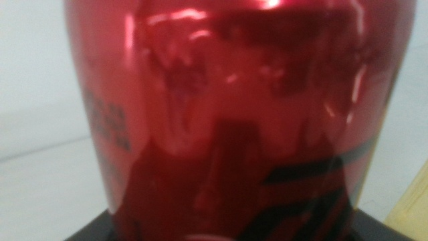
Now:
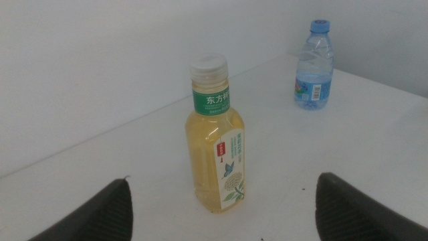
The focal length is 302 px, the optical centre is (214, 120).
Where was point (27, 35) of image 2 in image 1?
out of view
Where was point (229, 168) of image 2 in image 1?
out of view
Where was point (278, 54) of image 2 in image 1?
out of view
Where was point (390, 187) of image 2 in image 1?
out of view
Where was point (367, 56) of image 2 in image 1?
out of view
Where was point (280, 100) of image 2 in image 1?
out of view
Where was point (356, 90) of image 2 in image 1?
out of view
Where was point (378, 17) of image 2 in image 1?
out of view
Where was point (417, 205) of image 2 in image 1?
out of view
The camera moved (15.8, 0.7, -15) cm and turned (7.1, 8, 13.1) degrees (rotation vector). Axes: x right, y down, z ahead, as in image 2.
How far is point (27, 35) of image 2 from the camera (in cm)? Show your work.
In image 1: out of view, so can't triangulate
Depth ≈ 44.3 cm
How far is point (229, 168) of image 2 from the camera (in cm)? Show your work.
In image 1: out of view, so can't triangulate
Depth ≈ 36.8 cm
